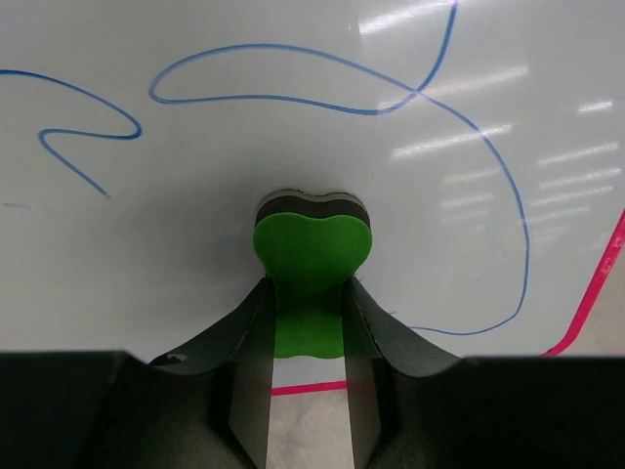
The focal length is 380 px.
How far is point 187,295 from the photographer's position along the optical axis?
6.21 inches

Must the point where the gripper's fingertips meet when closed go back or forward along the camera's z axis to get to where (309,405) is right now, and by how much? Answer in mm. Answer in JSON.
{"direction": "forward", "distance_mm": 82}

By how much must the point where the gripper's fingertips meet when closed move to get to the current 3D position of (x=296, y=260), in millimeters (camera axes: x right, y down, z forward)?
(-5, -10, -18)

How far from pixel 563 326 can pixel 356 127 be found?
0.508 feet

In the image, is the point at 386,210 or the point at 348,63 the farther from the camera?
the point at 386,210

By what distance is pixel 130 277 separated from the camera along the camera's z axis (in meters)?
0.150

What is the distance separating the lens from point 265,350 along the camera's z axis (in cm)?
10.5

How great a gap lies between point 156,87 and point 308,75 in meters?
0.044

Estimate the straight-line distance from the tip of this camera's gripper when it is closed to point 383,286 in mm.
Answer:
35

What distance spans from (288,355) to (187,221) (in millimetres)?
66

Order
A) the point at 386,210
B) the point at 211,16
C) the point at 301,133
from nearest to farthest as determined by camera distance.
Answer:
the point at 211,16, the point at 301,133, the point at 386,210

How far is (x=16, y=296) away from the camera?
15.0 centimetres

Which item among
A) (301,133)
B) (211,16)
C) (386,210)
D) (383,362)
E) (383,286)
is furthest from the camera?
(383,286)

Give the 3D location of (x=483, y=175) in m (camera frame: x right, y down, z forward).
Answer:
(0.062, -0.024, 0.139)

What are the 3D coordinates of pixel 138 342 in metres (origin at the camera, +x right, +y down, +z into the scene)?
(-0.079, 0.046, 0.170)

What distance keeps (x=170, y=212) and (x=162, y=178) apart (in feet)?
0.044

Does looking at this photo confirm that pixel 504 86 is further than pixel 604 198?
No

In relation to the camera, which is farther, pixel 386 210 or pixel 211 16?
pixel 386 210

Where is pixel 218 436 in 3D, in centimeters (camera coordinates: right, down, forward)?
(-1.6, 3.3, 6.4)

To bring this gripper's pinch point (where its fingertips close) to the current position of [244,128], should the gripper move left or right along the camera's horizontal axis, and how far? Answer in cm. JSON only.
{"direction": "left", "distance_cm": 2.0}

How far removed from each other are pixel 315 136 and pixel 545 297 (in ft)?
0.447

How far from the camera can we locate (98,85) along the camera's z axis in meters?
0.109

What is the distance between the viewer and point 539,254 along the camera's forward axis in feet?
0.539

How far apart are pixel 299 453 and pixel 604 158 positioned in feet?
0.715

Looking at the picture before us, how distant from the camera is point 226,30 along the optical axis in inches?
4.10

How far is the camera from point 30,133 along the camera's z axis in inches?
4.52

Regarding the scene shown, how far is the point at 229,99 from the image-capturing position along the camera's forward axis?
115 millimetres
